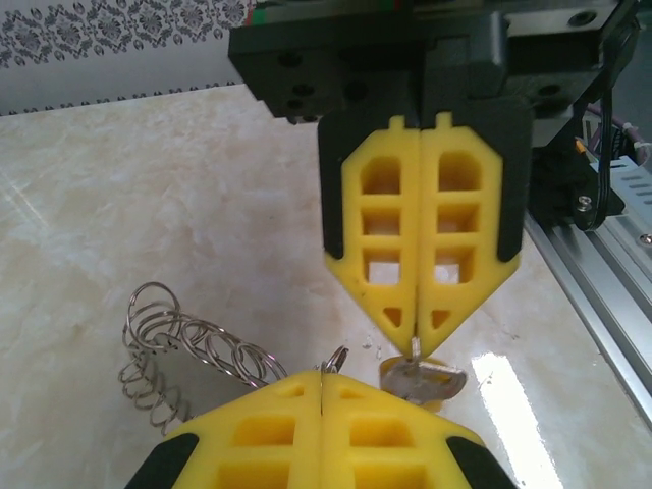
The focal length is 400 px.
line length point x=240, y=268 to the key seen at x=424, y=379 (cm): 23.0
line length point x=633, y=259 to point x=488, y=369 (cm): 15.2
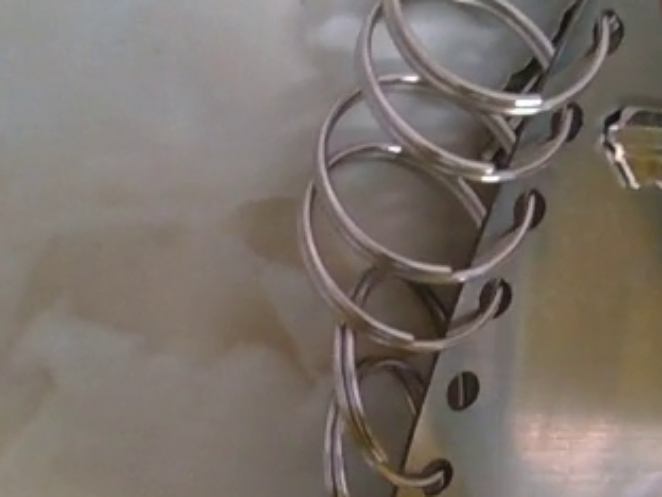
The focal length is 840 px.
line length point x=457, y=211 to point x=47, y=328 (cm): 4.5
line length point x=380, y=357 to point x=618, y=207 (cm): 3.0
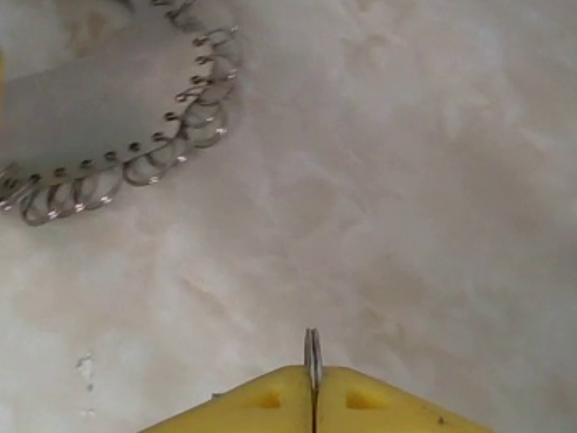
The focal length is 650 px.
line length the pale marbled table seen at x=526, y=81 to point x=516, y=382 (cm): 12.1
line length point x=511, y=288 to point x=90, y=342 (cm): 15.4
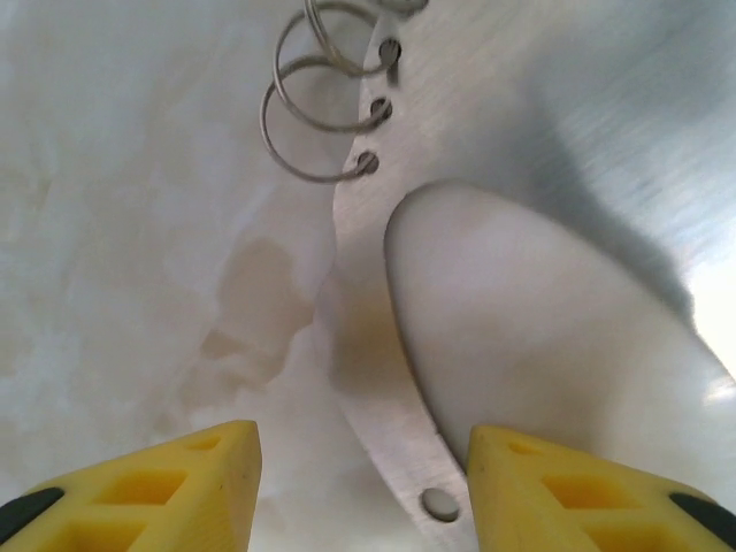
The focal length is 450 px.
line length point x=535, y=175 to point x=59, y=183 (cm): 12.4
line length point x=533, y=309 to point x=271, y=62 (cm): 7.0
